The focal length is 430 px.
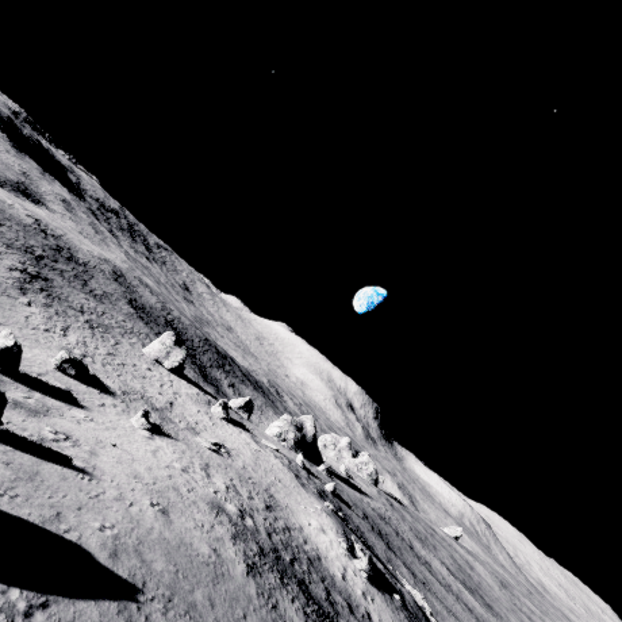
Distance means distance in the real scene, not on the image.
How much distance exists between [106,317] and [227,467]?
3969 centimetres

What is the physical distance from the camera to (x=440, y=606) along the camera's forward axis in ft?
172

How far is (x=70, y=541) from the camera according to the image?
1187cm

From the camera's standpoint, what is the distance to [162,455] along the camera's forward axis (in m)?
27.2

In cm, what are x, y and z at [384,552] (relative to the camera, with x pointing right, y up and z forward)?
(891, -2957, 5279)

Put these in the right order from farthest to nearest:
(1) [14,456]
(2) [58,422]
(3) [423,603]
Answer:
1. (3) [423,603]
2. (2) [58,422]
3. (1) [14,456]

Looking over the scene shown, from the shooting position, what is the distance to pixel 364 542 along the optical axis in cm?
4405

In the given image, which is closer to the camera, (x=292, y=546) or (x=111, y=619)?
(x=111, y=619)

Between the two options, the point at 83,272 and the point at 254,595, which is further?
the point at 83,272

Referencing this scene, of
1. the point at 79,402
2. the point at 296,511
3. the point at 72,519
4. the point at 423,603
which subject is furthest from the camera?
the point at 423,603

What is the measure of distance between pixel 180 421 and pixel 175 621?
3016 centimetres

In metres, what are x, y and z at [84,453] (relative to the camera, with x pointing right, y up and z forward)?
(-9.98, -6.31, 18.84)

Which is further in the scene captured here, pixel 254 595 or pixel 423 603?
pixel 423 603

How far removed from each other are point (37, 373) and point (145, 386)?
17.0 metres

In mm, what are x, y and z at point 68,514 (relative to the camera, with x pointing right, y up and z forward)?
(-7427, -6236, 13067)

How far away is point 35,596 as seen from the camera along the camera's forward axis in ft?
30.5

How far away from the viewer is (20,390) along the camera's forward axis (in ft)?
77.1

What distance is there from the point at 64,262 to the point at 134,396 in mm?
42632

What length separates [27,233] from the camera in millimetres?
66635

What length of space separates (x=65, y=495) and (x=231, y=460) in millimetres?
24059

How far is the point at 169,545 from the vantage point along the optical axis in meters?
15.3

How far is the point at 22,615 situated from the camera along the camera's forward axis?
28.4ft

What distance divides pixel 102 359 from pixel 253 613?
36.9 m
